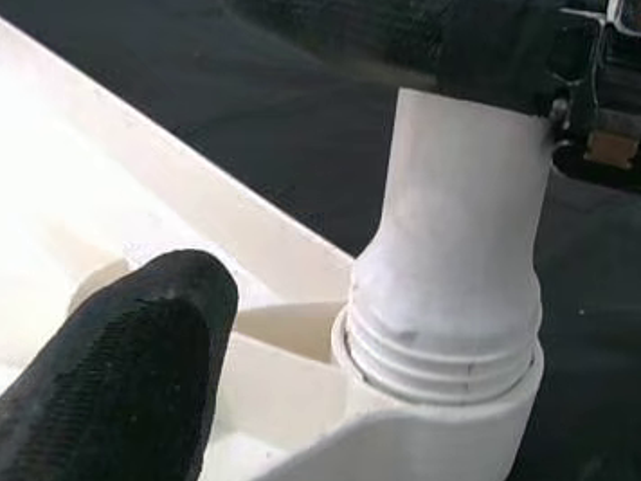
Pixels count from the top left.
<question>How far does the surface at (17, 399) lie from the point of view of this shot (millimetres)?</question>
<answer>73 mm</answer>
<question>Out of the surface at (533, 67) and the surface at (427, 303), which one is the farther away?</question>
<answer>The surface at (427, 303)</answer>
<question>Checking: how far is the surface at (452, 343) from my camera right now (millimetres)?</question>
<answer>196 mm</answer>
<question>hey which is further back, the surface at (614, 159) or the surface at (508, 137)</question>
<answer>The surface at (508, 137)</answer>
